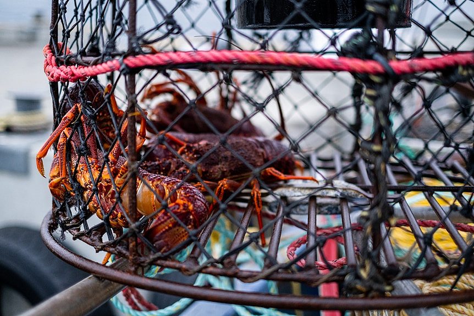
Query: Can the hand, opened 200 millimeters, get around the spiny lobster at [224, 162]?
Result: Yes.
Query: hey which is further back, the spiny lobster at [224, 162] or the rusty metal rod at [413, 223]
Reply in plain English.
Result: Of the spiny lobster at [224, 162] and the rusty metal rod at [413, 223], the camera is farther from the spiny lobster.
